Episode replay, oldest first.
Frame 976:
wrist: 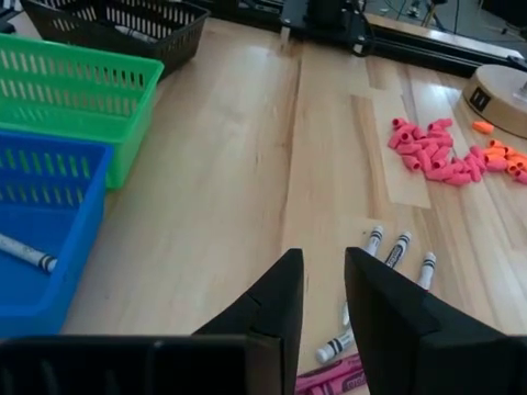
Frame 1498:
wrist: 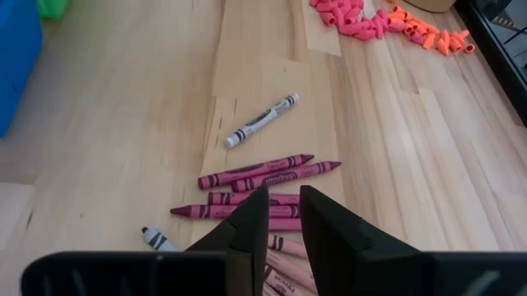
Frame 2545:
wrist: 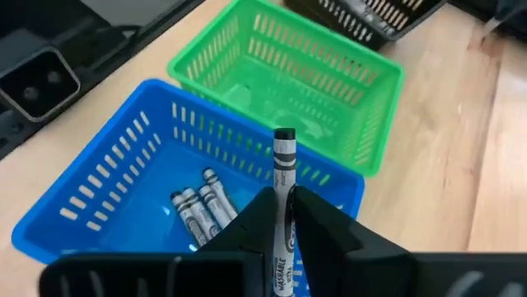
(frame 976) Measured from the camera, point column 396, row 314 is 6.9 cm away.
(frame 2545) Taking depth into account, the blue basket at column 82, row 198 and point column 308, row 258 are 13.2 cm apart.
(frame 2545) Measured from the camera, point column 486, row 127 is 28.0 cm away.
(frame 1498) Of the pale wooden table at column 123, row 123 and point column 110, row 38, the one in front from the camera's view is the pale wooden table at column 123, row 123.
